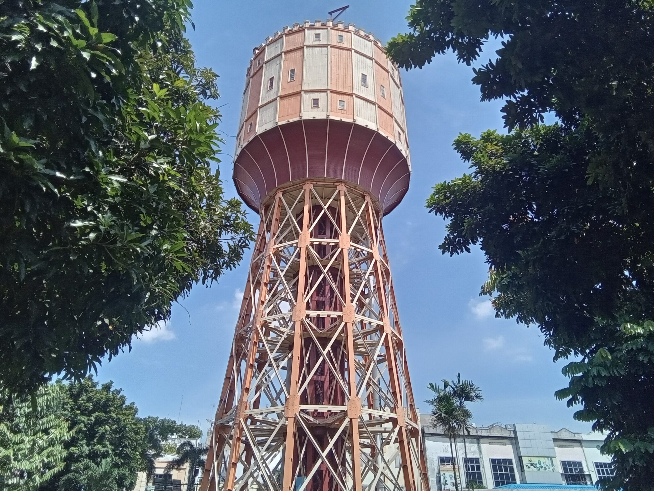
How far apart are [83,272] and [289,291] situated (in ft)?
33.5

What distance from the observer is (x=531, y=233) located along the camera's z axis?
9.75 metres

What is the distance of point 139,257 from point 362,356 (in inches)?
518

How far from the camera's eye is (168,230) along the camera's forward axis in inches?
267

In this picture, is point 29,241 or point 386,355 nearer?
point 29,241

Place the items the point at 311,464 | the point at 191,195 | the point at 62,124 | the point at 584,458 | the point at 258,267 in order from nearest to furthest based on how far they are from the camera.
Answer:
the point at 62,124 < the point at 191,195 < the point at 311,464 < the point at 258,267 < the point at 584,458

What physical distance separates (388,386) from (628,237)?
28.8 ft

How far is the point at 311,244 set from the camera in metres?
17.4

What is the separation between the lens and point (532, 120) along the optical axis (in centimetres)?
779

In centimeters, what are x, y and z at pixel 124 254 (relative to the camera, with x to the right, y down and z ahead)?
(-245, 11, 607)

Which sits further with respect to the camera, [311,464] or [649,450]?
[311,464]

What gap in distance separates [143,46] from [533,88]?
18.8 feet

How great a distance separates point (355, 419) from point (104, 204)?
9.91 m

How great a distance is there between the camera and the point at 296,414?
13739 millimetres

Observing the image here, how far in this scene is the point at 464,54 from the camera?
7935 mm

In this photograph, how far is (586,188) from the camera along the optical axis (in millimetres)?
8987

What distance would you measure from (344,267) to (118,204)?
414 inches

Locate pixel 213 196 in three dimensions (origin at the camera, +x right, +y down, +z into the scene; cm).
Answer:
(-243, -106, 1080)

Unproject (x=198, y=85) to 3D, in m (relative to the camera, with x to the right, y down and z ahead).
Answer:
(-3.01, -3.73, 11.74)

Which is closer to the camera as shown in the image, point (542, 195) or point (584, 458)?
point (542, 195)

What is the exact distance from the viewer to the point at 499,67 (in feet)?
25.0

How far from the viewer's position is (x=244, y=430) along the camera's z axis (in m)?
14.2

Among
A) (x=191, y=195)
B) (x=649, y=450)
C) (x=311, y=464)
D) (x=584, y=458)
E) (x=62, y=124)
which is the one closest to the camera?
(x=62, y=124)
